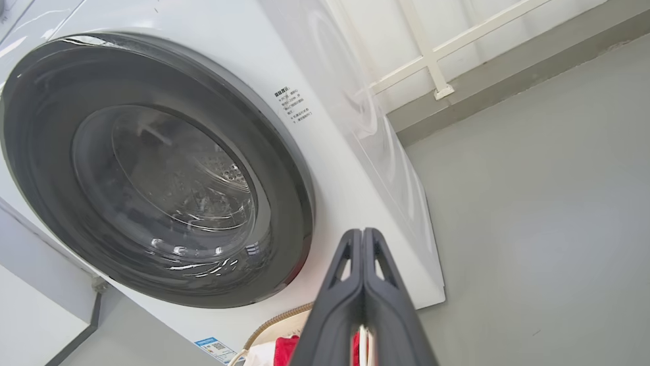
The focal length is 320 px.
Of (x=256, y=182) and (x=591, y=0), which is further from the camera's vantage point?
(x=591, y=0)

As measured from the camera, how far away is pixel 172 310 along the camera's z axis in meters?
0.711

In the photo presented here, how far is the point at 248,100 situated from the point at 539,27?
1310 millimetres

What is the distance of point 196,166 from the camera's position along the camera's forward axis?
0.558m

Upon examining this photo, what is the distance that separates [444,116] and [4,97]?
1170 millimetres

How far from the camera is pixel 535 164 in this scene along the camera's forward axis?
791mm

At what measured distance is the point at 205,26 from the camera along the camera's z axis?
403 millimetres

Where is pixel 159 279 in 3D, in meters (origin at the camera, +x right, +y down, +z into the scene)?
(-0.315, 0.185, 0.622)

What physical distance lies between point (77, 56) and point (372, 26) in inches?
41.72

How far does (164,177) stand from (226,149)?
0.633 ft

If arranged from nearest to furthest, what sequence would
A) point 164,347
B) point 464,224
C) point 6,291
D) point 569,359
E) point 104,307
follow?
1. point 569,359
2. point 464,224
3. point 164,347
4. point 6,291
5. point 104,307

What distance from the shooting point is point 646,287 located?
425 millimetres

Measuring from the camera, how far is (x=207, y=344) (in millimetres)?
772

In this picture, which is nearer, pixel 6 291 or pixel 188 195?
pixel 188 195

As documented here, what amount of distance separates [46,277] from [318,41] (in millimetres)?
1922

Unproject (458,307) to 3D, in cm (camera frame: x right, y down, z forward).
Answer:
(26.2, 24.3, 59.2)

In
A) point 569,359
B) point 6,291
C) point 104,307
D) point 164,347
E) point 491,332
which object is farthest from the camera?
point 104,307

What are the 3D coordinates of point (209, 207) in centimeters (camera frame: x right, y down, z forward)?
(-21.1, 4.6, 60.7)

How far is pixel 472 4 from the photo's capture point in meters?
1.163

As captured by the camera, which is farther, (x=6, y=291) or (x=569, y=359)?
(x=6, y=291)

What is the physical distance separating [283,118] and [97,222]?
1.348 ft

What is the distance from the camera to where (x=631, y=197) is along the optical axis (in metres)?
0.559

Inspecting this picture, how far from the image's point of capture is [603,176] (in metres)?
0.638
